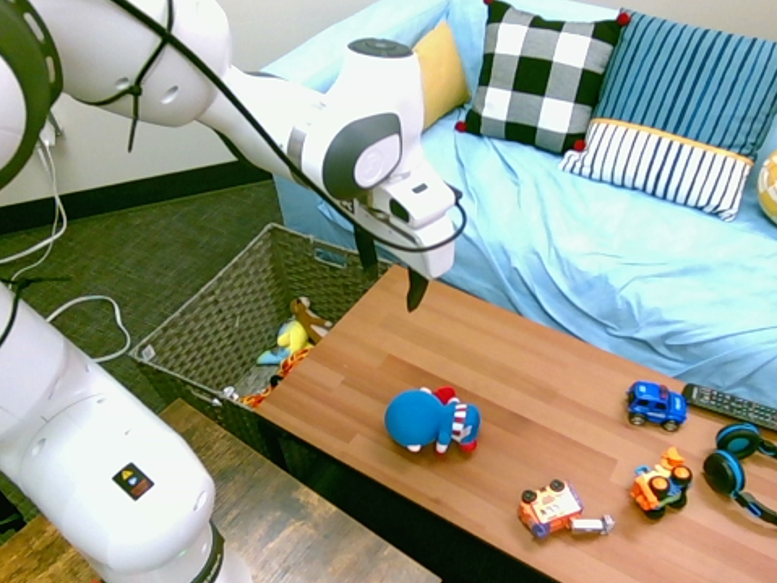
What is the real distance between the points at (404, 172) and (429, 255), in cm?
9.9
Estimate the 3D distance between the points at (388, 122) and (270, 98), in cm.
12.2
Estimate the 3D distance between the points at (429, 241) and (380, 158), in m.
0.133
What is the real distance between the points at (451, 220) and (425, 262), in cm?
6.0
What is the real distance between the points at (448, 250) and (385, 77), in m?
0.218
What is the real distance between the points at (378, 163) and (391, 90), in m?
0.074
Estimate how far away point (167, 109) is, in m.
0.412
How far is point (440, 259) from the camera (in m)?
0.767
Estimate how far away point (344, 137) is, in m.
0.609
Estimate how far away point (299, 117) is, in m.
0.627
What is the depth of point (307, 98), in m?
0.647
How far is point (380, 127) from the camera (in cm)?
63.1
